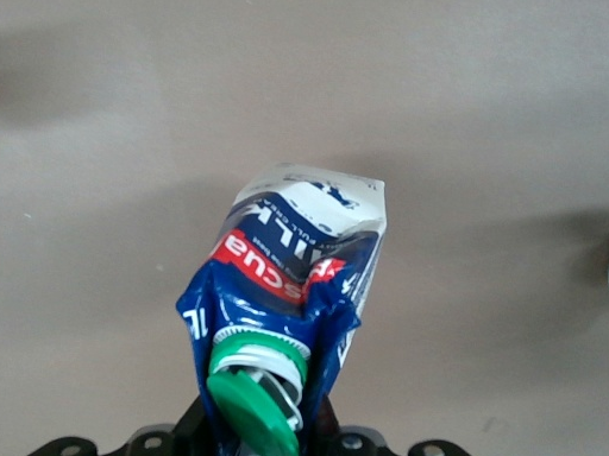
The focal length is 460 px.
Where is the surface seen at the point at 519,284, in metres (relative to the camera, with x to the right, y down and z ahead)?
(0.212, 0.056, 0.457)

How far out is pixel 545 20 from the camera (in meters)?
0.403

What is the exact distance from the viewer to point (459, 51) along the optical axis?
40.6cm

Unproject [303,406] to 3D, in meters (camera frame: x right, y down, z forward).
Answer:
(0.000, 0.048, 0.122)

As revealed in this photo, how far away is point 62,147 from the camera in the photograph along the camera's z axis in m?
0.409

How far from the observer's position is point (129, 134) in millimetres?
409

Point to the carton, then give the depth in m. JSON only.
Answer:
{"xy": [294, 257], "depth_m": 0.143}

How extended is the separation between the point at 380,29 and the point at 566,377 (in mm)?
399

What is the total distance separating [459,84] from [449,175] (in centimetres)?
7.9

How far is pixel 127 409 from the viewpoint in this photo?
47.1 centimetres

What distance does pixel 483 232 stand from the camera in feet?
1.452

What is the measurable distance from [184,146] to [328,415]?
0.329 metres

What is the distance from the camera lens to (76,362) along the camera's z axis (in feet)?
1.498

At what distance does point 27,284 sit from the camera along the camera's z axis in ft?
1.430

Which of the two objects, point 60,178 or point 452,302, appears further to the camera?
point 452,302

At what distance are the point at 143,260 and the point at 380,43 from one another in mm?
290

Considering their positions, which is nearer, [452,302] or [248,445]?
[248,445]

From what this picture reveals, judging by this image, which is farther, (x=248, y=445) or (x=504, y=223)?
(x=504, y=223)
